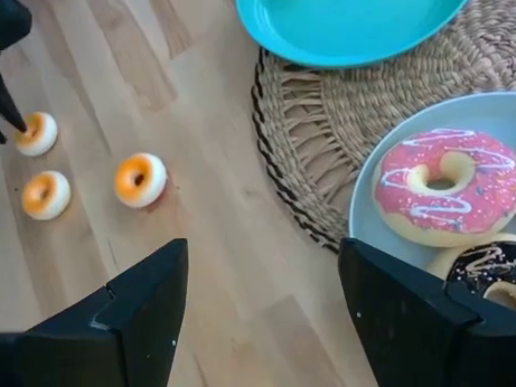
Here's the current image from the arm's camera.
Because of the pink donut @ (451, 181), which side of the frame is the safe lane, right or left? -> left
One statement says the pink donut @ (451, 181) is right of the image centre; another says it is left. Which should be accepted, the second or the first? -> the first
